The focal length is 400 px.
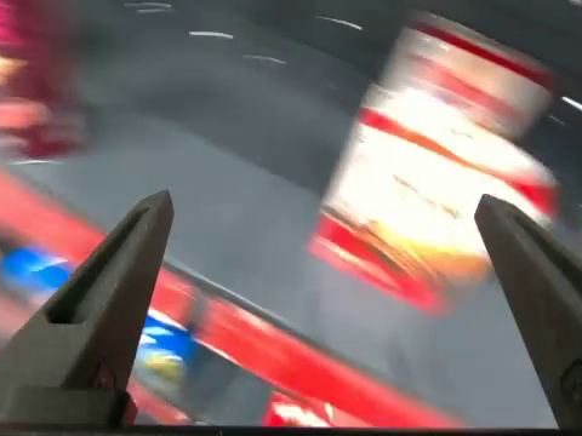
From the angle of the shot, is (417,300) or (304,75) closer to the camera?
(417,300)

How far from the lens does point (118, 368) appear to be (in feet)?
0.28

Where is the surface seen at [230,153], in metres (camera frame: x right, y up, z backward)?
(-0.056, 0.061, -0.374)

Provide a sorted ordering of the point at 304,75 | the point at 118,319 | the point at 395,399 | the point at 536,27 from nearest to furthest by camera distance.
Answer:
the point at 118,319 → the point at 395,399 → the point at 536,27 → the point at 304,75

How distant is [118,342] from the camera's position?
3.36 inches

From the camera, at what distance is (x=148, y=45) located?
1.458 ft

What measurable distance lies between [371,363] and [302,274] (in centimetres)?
8.3

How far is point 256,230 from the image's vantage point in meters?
0.33

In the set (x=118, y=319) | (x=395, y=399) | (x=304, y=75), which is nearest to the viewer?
(x=118, y=319)

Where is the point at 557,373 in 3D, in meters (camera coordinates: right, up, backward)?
(0.057, -0.034, -0.083)

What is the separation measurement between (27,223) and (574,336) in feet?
1.18

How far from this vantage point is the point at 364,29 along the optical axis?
0.40 metres

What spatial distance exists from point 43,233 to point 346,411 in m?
0.27

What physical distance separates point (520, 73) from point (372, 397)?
0.832 feet

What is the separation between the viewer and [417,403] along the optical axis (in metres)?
0.27

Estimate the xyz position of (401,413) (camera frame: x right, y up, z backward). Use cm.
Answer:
(7.6, -13.5, -26.8)

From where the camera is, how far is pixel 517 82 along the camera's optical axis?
10.92 inches

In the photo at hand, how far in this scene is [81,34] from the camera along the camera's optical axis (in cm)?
43.4

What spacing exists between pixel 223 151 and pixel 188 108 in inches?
2.69

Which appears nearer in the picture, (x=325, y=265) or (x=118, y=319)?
(x=118, y=319)

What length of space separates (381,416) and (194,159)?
0.850 ft

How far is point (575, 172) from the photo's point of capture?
0.41 meters

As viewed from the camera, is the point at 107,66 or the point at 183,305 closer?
the point at 183,305
